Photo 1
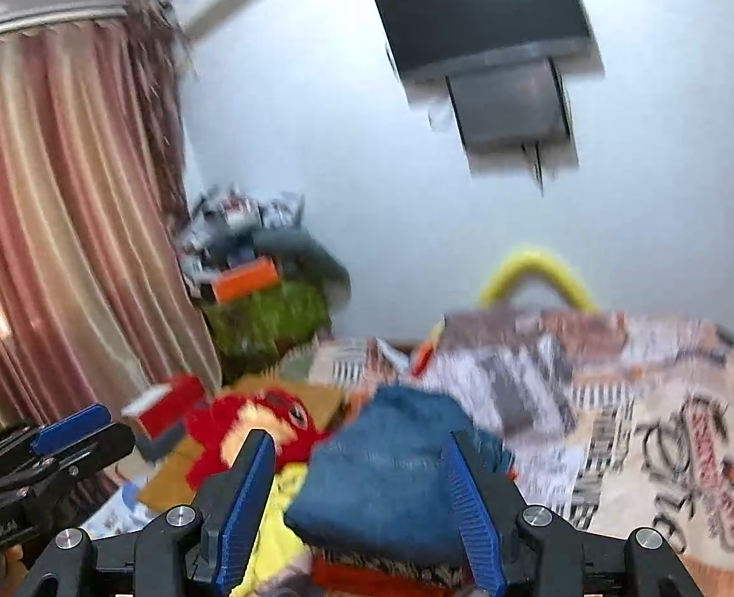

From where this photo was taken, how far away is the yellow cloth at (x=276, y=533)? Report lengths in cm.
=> 47.1
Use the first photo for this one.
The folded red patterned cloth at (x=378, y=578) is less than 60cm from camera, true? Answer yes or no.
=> yes
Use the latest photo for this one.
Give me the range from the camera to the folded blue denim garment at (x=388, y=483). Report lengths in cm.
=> 40.3
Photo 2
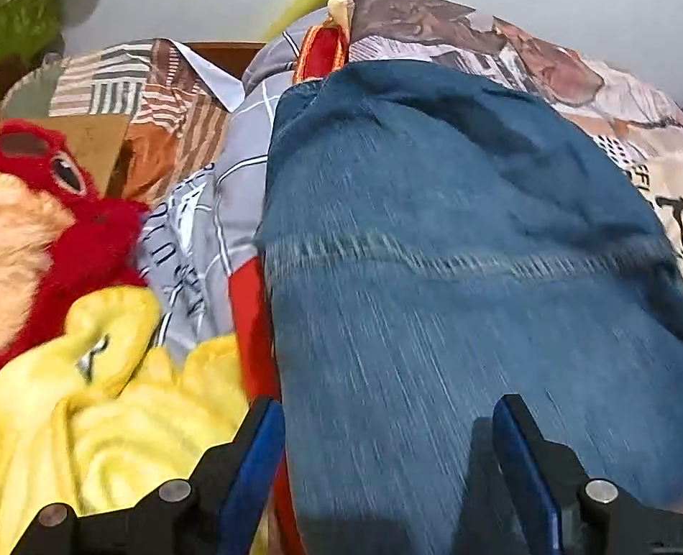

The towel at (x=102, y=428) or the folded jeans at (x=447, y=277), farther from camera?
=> towel
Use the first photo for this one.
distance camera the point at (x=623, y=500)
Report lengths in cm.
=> 37.2
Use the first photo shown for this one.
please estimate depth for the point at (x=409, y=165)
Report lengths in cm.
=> 152.2
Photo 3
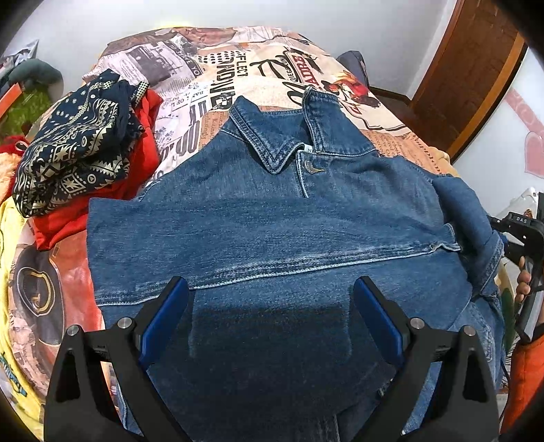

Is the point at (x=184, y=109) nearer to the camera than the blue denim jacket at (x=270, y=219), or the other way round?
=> blue denim jacket at (x=270, y=219)
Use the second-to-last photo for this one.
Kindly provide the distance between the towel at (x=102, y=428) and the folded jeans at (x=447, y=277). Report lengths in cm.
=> 20.4
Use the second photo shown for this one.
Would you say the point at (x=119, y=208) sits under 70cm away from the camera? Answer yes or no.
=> yes
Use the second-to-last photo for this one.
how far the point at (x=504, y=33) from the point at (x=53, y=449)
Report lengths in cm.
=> 65.2
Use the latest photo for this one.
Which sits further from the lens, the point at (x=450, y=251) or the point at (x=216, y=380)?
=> point at (x=450, y=251)
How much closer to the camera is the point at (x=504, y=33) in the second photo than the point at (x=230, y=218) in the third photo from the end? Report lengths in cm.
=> 118.2
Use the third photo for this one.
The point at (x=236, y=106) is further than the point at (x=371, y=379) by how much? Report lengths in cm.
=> 10.8
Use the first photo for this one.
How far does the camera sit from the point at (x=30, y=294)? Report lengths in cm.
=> 118.2
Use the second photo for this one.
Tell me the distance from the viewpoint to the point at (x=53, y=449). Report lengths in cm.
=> 19.9
